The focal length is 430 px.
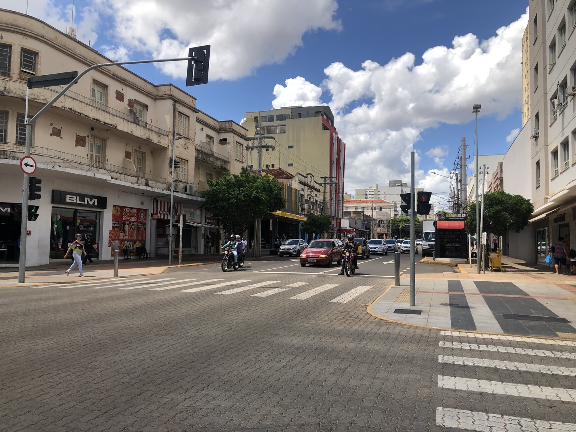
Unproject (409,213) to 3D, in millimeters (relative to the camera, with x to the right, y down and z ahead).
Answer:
(2968, -64, 10641)

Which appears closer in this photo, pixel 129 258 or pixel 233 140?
pixel 129 258

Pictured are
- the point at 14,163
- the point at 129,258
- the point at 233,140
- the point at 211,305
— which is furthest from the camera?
the point at 233,140

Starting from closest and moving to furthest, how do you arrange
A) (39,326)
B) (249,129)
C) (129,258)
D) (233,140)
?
(39,326) < (129,258) < (233,140) < (249,129)

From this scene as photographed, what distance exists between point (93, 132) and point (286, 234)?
111 ft

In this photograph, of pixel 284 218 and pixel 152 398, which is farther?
pixel 284 218

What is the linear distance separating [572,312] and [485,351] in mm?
5032

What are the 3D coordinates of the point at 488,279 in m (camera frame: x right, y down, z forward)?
(8.13, 2.59, 17.58)

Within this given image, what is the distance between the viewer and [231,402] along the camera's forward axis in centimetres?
423

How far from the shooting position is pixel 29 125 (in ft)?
50.2

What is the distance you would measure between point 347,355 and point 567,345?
384 cm

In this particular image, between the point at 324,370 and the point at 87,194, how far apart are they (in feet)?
77.2

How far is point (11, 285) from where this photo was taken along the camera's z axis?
14.5 metres

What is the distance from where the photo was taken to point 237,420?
3.83 metres

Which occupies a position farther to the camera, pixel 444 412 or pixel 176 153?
pixel 176 153

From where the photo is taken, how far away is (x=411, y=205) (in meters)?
10.4

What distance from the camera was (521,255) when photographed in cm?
3619

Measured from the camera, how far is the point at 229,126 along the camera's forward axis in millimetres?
40688

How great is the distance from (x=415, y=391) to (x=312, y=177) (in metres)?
61.9

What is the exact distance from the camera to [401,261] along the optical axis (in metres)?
33.7

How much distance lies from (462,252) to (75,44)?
1137 inches

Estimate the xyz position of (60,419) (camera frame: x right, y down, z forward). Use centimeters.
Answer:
(-198, 176, 377)

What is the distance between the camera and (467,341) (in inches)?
288
